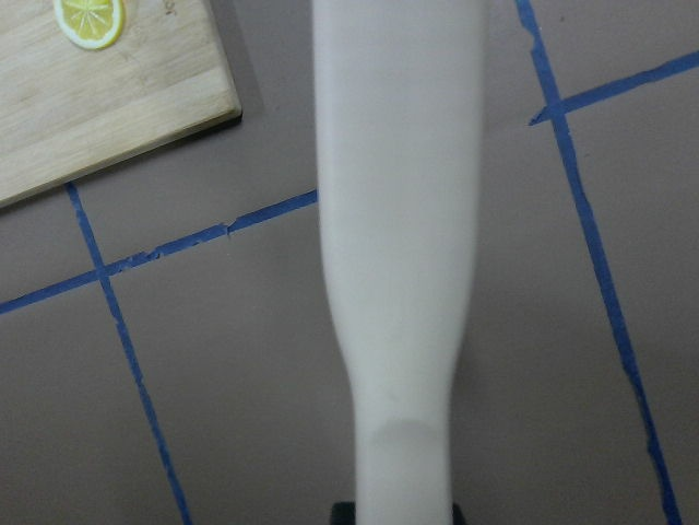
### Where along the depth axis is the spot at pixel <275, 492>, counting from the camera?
roughly 17.4 in

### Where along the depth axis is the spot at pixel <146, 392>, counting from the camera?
roughly 18.0 in

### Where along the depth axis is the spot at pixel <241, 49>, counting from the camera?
roughly 15.8 in

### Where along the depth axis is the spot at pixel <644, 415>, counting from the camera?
roughly 14.7 in

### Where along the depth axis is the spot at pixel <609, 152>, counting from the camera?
roughly 14.0 in

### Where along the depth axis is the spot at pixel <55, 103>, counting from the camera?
roughly 16.6 in

